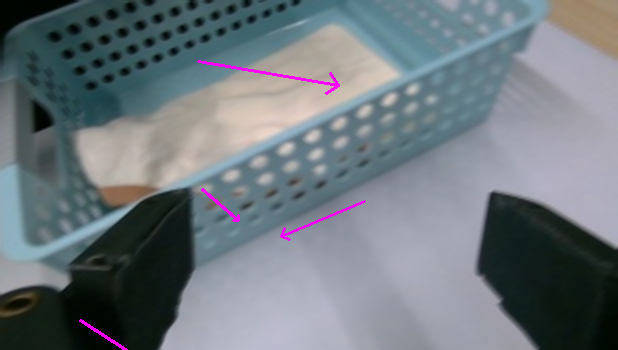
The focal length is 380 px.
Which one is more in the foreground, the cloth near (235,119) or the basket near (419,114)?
The basket.
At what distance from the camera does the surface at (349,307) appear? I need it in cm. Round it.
21 cm.
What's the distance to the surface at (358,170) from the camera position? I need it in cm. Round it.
24 cm.
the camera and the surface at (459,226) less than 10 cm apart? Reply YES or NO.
NO.
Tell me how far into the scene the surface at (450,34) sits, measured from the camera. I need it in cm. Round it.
27 cm.
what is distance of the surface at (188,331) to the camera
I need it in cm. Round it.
21 cm.
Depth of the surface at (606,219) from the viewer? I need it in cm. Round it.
22 cm.
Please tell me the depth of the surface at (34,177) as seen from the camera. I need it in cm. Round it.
20 cm.
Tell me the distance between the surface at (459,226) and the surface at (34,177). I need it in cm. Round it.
24 cm.
